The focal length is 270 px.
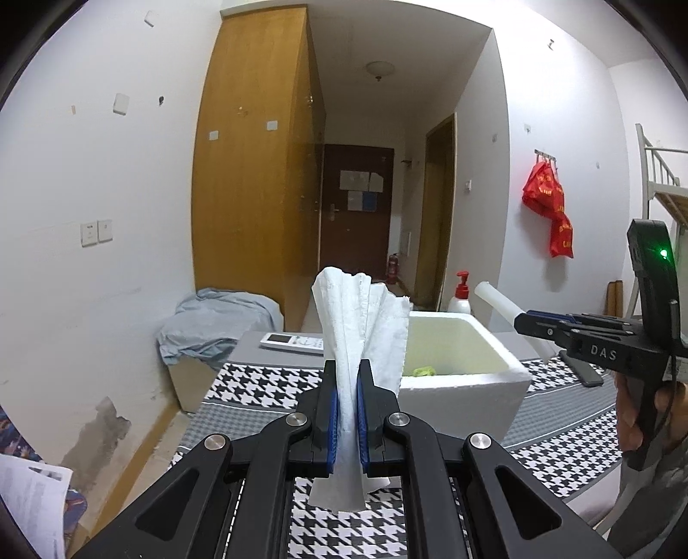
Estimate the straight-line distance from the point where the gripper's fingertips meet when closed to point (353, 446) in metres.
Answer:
0.044

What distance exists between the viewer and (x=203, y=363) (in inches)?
41.57

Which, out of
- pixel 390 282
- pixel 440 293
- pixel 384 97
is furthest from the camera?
pixel 390 282

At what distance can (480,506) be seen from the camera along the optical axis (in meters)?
0.043

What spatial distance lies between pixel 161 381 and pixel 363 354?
140.5 cm

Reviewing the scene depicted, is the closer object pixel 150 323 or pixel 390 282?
pixel 150 323

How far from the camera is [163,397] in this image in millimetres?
1075

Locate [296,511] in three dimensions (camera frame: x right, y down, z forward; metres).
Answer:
(-0.055, 0.233, 0.219)

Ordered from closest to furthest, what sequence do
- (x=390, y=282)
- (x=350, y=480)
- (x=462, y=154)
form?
(x=350, y=480) → (x=462, y=154) → (x=390, y=282)

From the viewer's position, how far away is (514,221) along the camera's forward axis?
4.211 feet

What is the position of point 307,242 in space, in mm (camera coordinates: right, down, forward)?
(-384, -564, 2582)

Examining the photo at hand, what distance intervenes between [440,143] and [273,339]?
2757 millimetres

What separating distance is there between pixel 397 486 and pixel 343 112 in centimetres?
427.2

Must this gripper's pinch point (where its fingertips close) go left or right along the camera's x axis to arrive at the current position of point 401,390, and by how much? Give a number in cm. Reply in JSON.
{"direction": "right", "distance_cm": 4.5}

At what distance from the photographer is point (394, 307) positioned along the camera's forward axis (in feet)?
0.499

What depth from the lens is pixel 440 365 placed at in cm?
37.1

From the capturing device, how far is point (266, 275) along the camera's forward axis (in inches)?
58.32

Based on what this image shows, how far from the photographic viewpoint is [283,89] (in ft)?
3.673

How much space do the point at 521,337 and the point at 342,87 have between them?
3.203 metres

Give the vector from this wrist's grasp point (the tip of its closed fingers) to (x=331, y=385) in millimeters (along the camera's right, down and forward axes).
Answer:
(-5, -2, -32)

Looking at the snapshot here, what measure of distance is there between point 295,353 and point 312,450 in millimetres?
494

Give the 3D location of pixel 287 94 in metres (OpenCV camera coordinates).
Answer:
(-0.330, -1.147, 1.132)

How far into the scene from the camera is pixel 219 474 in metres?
0.051

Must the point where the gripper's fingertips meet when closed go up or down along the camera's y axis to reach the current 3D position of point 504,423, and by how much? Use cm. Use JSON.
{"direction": "down", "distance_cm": 9.5}

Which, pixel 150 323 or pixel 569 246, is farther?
pixel 569 246

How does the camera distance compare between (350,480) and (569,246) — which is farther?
(569,246)

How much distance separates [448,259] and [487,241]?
0.647 metres
